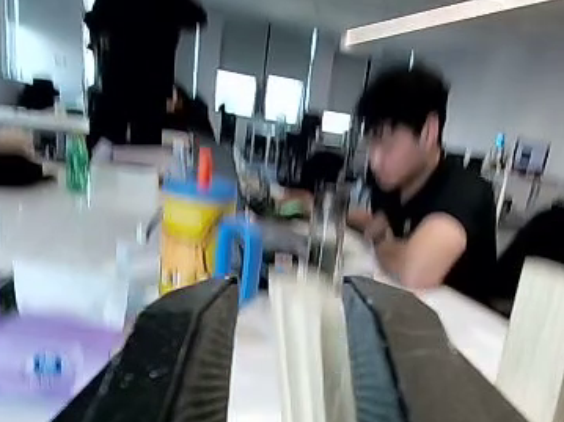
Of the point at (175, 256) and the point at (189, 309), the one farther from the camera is the point at (175, 256).
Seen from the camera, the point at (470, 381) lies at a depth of 6.1 cm.
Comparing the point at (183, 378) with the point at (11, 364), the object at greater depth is the point at (11, 364).
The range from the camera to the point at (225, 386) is 7.8 cm.
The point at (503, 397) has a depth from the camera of 6.0 cm.
